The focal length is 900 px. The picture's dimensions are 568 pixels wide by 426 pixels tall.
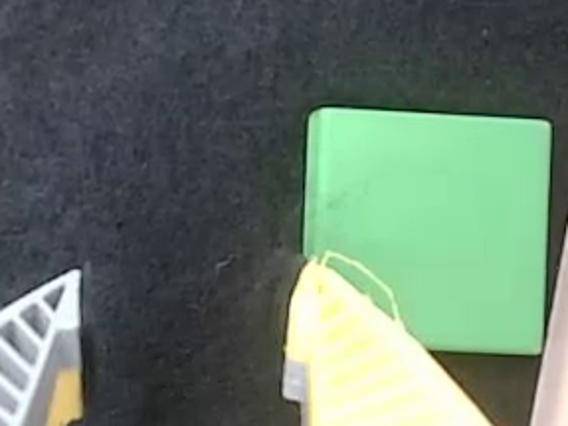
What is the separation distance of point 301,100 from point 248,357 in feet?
0.132

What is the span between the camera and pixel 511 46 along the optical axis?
0.146 metres

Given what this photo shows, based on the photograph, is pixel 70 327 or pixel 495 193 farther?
pixel 495 193

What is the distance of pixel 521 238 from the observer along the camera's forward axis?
0.139m

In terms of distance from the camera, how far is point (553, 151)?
0.484 ft

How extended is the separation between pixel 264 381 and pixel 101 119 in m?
0.047

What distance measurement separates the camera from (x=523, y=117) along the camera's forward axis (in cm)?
14.7

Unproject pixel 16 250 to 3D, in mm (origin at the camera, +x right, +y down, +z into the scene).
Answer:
(-40, 6, 133)

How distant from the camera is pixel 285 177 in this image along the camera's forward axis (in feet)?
0.459

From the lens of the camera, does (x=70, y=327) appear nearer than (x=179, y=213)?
Yes

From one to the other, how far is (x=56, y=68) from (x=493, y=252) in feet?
0.231

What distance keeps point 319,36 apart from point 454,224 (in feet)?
0.113

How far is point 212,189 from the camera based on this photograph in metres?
0.138

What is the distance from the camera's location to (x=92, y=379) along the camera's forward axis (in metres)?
0.136

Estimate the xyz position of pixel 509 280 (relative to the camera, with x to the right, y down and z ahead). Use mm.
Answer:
(32, 10, 139)

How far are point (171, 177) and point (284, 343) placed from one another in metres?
0.030

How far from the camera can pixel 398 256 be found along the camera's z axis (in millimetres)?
136

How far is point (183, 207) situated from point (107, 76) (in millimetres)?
23

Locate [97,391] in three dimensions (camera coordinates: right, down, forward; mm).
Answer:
(-28, 27, 136)

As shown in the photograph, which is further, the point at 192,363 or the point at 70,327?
the point at 192,363

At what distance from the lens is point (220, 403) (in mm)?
139
